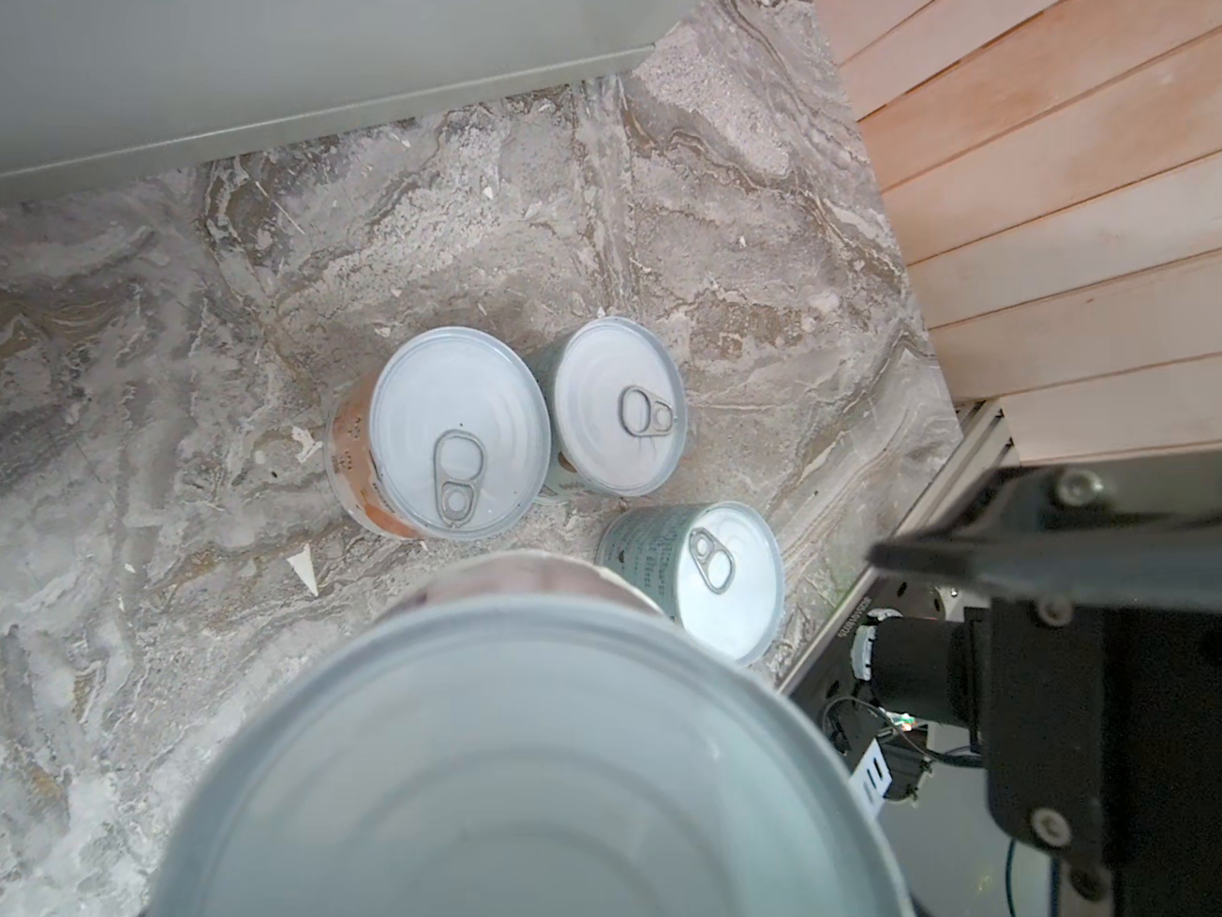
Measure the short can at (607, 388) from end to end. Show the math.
Actual span ≈ 7.3 cm
Opposite edges: (602, 318), (617, 495)
Span in pixels = √((617 − 602)² + (495 − 318)²) = 178 px
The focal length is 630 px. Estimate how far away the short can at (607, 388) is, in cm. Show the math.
Distance from the camera = focal length × actual span / span in pixels = 630 × 7.3 / 178 = 25.8 cm
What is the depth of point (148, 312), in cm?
23.9
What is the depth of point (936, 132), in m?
0.554
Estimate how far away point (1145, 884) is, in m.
0.116
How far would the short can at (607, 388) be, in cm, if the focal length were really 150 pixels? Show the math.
Distance from the camera = focal length × actual span / span in pixels = 150 × 7.3 / 178 = 6.2 cm
